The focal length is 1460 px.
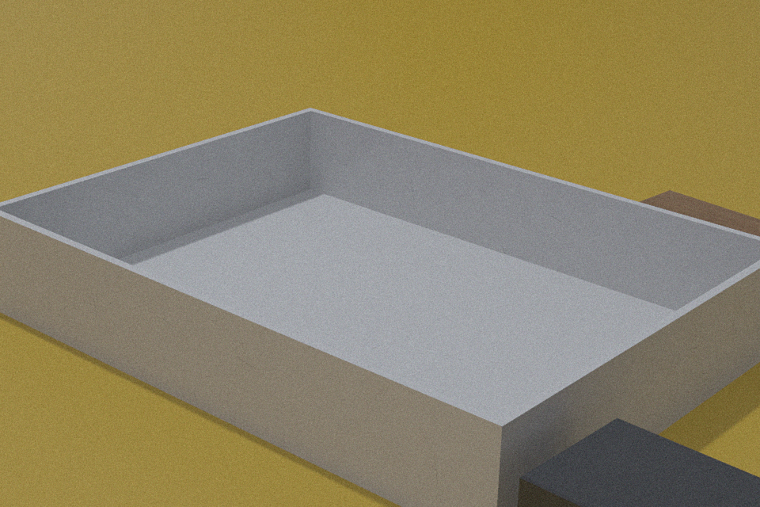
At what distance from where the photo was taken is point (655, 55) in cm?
108.3

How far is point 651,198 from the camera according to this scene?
2.347 ft

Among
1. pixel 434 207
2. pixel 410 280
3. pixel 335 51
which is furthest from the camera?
pixel 335 51

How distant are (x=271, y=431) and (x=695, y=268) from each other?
0.705 ft

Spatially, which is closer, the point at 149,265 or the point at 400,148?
the point at 149,265

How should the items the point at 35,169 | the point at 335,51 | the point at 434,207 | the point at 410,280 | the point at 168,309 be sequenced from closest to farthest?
the point at 168,309 < the point at 410,280 < the point at 434,207 < the point at 35,169 < the point at 335,51

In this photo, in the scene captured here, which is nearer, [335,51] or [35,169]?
[35,169]

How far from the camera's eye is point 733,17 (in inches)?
47.37

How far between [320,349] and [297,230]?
0.749 ft

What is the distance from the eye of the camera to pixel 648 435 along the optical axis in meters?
0.482

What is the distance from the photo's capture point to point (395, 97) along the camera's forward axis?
967 mm

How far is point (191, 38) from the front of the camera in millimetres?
1096

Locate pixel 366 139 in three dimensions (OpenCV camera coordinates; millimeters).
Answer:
(-7, -59, 755)

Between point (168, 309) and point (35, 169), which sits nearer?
point (168, 309)

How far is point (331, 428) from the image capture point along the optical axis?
523 mm

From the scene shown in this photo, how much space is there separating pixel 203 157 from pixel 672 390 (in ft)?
0.908

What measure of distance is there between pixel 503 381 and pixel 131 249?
21.0 centimetres

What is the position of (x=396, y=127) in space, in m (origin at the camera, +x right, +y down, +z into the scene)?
(0.010, -0.079, 0.908)

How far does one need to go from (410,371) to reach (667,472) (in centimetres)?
15.9

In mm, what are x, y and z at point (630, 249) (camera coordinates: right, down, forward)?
(114, -2, 666)

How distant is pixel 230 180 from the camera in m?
0.743

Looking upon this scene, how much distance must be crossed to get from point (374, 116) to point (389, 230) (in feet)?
0.658

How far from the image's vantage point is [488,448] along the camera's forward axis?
47.5 cm
